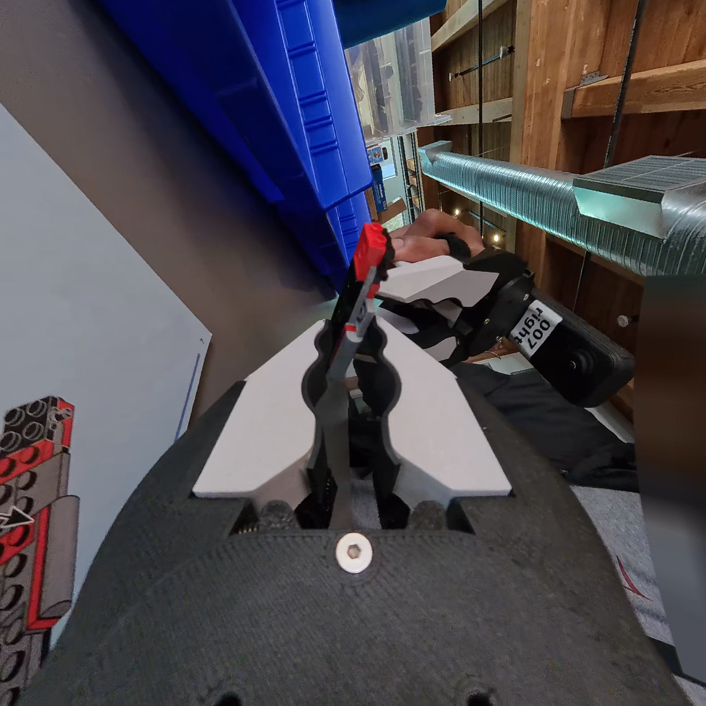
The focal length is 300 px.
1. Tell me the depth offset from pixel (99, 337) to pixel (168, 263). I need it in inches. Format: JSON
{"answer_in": 1.5}
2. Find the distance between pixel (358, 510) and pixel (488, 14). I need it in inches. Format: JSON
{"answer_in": 249.1}
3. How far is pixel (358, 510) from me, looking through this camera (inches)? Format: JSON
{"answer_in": 13.5}
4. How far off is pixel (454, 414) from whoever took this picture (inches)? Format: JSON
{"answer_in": 3.2}
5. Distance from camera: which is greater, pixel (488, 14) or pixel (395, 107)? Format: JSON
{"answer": "pixel (488, 14)"}
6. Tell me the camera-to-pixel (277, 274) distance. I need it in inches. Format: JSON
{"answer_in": 10.6}
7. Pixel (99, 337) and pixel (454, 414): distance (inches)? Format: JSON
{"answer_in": 4.0}
